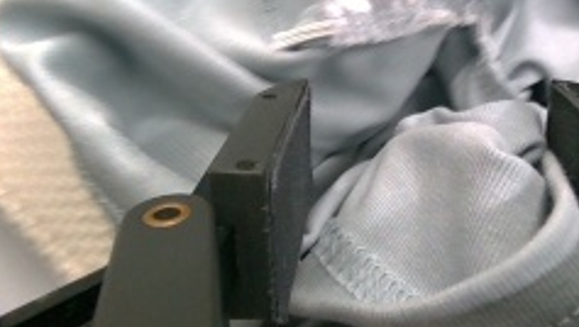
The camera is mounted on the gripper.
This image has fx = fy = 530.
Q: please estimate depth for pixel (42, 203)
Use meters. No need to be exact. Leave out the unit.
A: 0.17
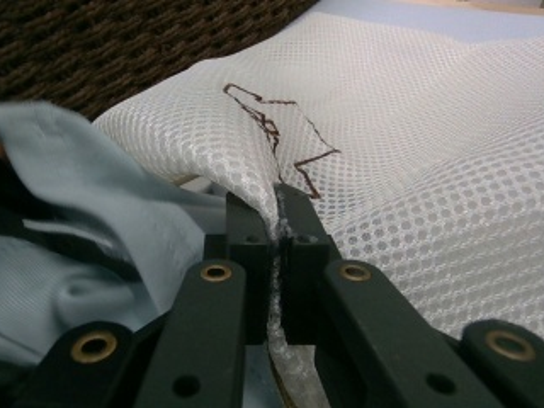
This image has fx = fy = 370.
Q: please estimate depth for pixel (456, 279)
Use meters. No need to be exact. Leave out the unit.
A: 0.13
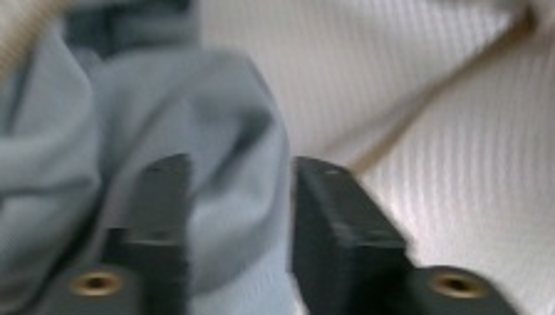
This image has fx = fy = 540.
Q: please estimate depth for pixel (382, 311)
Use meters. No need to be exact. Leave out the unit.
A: 0.08
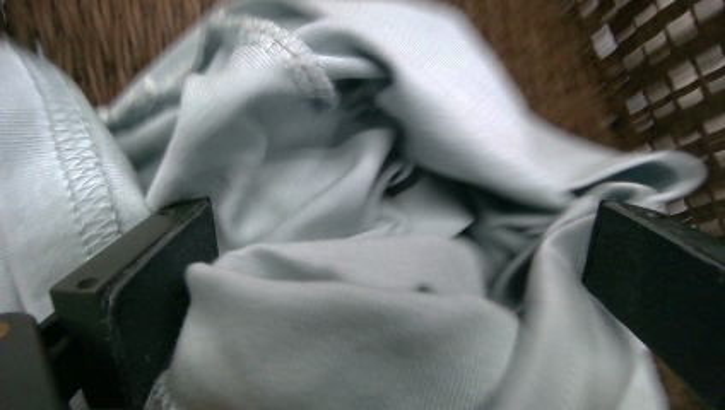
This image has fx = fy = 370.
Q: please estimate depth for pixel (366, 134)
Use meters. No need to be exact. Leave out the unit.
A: 0.13
